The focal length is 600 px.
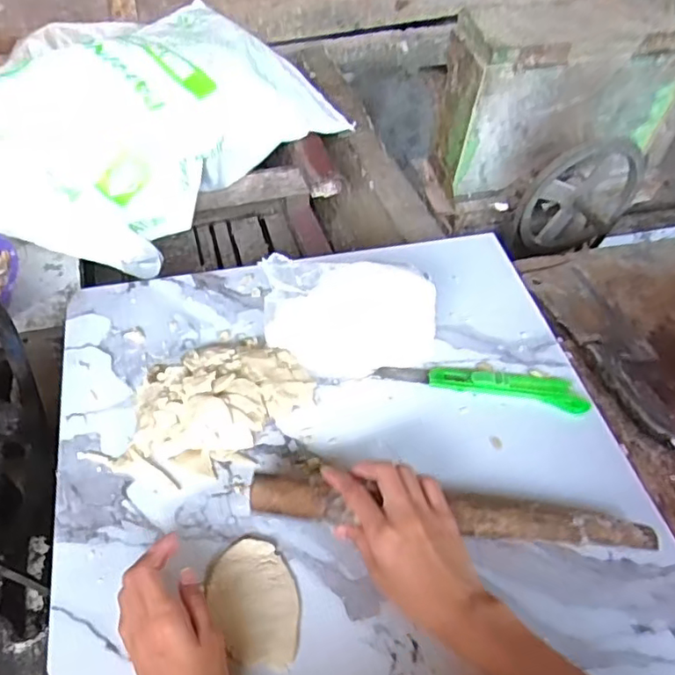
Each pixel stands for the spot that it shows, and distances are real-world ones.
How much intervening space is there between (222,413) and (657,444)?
1.269 feet

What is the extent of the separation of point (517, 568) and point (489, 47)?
2.423 ft

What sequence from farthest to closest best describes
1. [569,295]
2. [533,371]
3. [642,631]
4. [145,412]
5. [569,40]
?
1. [569,40]
2. [569,295]
3. [533,371]
4. [145,412]
5. [642,631]

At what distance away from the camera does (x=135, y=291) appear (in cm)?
65.6

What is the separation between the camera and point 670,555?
19.00 inches

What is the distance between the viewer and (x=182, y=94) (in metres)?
1.00

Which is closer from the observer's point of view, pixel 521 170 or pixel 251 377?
pixel 251 377

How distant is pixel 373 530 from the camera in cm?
41.2

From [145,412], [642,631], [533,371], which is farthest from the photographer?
[533,371]

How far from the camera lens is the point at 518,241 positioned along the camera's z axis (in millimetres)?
1060

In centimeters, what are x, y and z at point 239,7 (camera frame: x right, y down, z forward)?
(-24.0, -76.4, 150.3)

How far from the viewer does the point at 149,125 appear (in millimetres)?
990

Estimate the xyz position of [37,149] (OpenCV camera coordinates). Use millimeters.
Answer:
(-489, -300, 968)

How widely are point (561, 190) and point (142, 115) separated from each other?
67.3 cm

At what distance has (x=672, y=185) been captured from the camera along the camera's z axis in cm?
226.7

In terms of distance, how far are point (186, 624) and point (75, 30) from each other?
1391 millimetres

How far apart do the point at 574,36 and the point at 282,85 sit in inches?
18.78

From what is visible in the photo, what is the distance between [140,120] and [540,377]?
75.5 centimetres

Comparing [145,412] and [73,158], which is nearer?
[145,412]

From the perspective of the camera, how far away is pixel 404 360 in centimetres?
60.7

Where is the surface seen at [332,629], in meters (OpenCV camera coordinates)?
(-0.004, 0.219, 0.424)

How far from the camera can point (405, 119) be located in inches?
71.19

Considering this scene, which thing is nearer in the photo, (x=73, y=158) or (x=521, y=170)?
(x=73, y=158)
